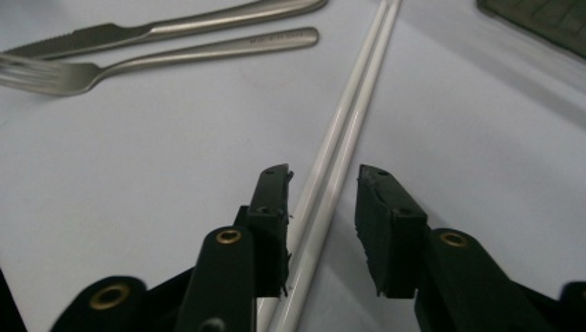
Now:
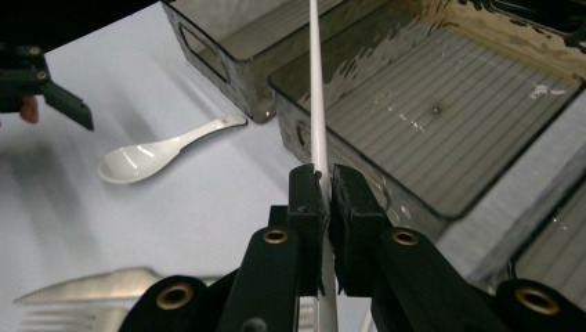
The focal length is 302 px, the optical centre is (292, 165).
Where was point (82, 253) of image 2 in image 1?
[37, 28]
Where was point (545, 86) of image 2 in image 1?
out of view
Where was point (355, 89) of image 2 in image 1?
out of view
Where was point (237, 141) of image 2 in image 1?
out of view
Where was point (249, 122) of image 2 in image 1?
out of view
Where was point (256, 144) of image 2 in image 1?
out of view
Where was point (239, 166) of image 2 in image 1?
out of view
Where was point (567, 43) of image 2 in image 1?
out of view
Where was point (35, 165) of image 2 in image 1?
out of view
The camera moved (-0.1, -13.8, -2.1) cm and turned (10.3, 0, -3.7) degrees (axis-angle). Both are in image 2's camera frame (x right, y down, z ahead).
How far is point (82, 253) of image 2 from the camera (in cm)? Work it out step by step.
Match in image 1: (37, 28)
Lens distortion: small
Corrected for the turn = (37, 28) rotated by (-10.3, 0, 3.7) degrees = (61, 74)
Parallax in y = 74 - 253 = -179 px
Pixels from centre = 74 - 165 = -91 px
Depth = (focal length * move down - pixels from centre * move ahead) / parallax = (302 * (-13.8) - (-91) * (-2.1)) / (-179) = (-4167.6 - 191.1) / (-179) = -4358.7 / (-179) = 24.4 cm
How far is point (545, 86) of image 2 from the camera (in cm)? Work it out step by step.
Match in image 1: out of view, so can't triangulate
Estimated depth ≈ 28.2 cm
